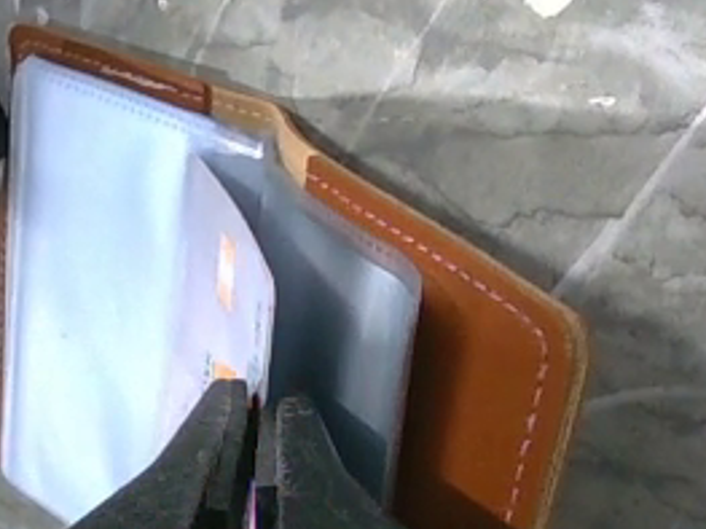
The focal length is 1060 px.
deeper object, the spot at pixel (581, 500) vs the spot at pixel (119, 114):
spot at pixel (119, 114)
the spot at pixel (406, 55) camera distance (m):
0.159
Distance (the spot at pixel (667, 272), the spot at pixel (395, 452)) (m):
0.047
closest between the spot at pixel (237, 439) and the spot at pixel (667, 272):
spot at pixel (237, 439)
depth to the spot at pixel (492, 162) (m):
0.154
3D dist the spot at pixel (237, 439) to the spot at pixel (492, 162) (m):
0.058
